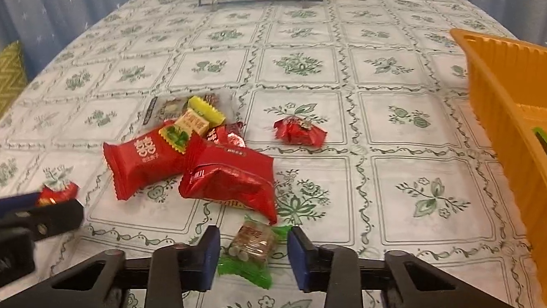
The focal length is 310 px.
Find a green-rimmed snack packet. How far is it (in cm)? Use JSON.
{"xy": [247, 255], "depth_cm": 15.6}
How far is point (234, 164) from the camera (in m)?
0.179
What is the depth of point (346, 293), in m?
0.067
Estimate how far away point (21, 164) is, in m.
0.261
